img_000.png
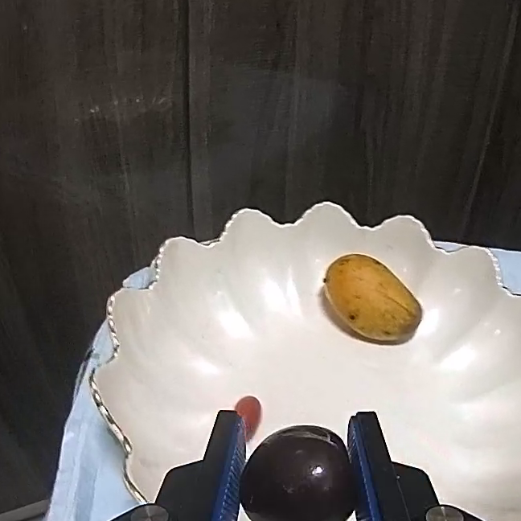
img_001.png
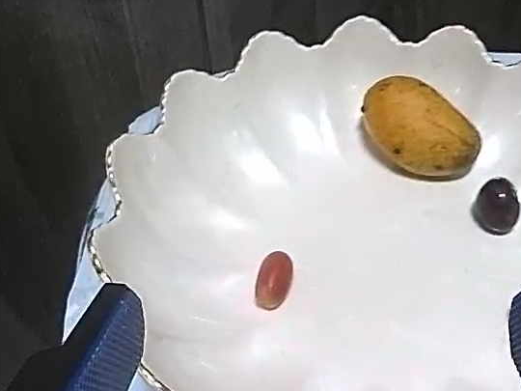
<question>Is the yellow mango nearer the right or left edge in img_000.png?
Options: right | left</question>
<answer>right</answer>
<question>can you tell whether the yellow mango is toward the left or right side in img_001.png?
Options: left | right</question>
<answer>right</answer>
